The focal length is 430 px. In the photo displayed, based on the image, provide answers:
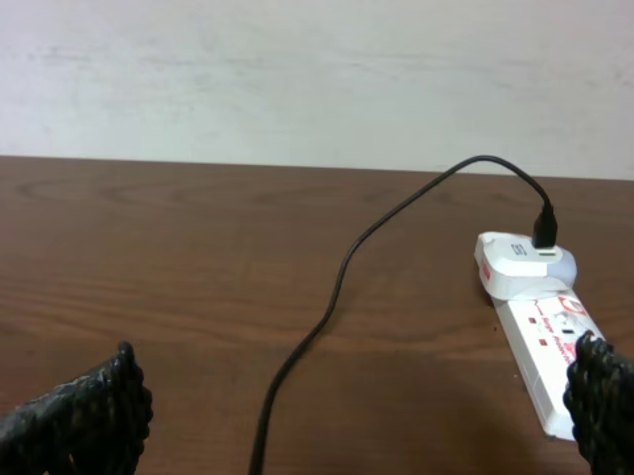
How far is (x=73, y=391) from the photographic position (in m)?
0.08

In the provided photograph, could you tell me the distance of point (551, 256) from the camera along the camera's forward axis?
32.0 cm

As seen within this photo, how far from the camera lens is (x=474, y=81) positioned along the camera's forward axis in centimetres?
53.8

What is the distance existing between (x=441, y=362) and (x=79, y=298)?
307 millimetres

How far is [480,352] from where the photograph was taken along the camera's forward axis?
31.4 cm

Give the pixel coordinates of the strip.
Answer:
(540, 329)

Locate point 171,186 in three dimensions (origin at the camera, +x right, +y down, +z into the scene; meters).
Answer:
(-0.190, -0.067, 0.577)

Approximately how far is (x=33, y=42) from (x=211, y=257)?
40.3 centimetres

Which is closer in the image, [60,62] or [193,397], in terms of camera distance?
[193,397]

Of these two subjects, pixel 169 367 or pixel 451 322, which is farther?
pixel 451 322

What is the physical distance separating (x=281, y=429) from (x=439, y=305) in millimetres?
169

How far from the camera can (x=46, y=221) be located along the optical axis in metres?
0.50

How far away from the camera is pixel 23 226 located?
0.49m

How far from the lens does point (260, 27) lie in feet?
1.75

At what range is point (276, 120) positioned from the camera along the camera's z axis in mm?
594

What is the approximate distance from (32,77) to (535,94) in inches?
26.39

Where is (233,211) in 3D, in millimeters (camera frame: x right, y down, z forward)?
(-97, -30, 512)

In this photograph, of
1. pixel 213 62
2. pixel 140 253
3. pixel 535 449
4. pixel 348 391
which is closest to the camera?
pixel 535 449
